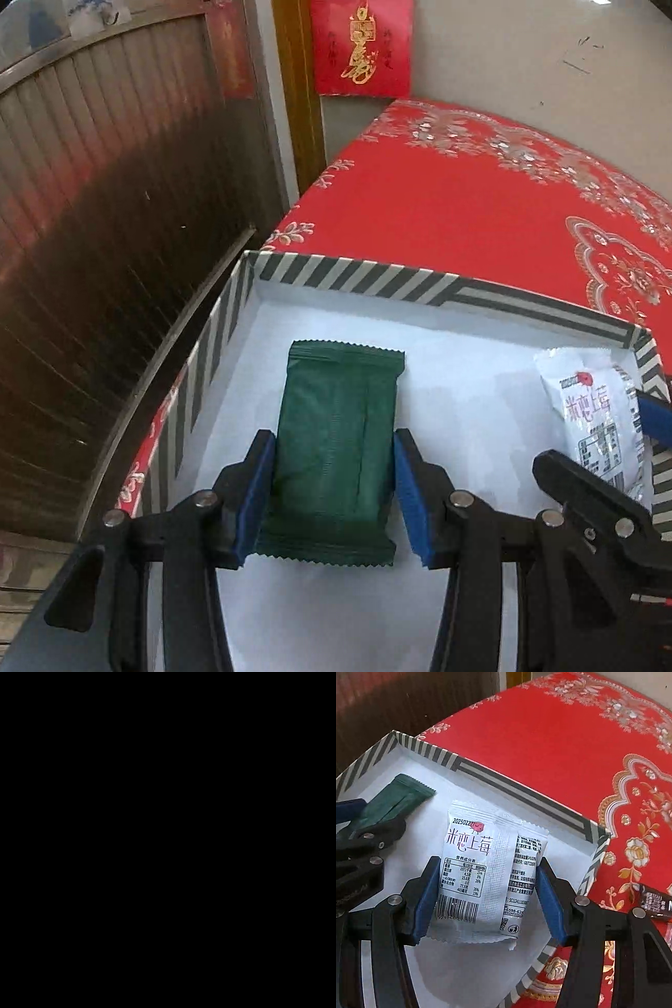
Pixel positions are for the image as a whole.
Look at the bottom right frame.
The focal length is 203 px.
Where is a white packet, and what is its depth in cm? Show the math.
Position in the image: (480, 872)
Edge pixels: (440, 869), (533, 885)
Size in pixels = sqrt((533 - 440)^2 + (885 - 869)^2) = 94 px
Real size: about 5.1 cm
Depth = focal length * real size / size in pixels = 203 * 5.1 / 94 = 11.0 cm
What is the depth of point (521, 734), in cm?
22.4
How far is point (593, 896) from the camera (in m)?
0.122
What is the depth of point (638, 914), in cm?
5.9
